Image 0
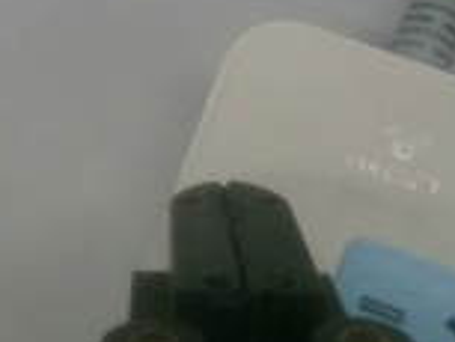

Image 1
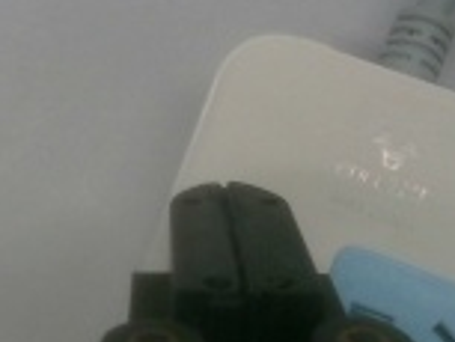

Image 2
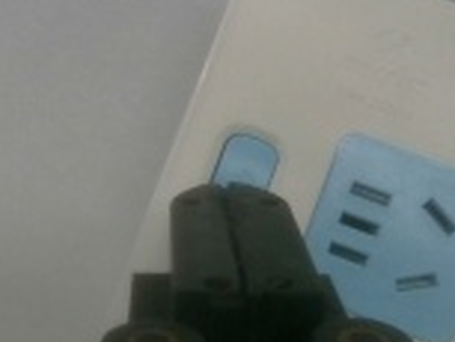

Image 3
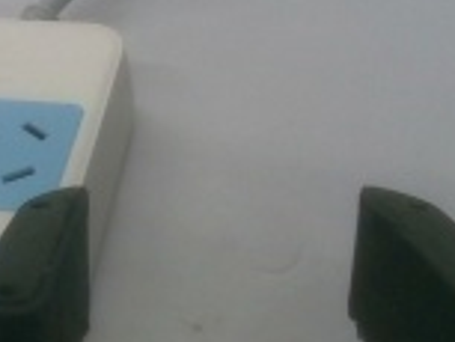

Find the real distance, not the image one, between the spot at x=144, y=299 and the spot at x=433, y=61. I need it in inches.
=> 4.9
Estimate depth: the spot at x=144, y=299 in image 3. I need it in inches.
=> 6.4
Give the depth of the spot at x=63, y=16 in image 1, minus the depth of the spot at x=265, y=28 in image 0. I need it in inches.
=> 1.2
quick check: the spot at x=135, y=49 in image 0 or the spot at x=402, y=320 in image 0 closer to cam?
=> spot at x=402, y=320 in image 0
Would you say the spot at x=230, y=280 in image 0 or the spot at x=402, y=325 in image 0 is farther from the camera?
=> spot at x=402, y=325 in image 0
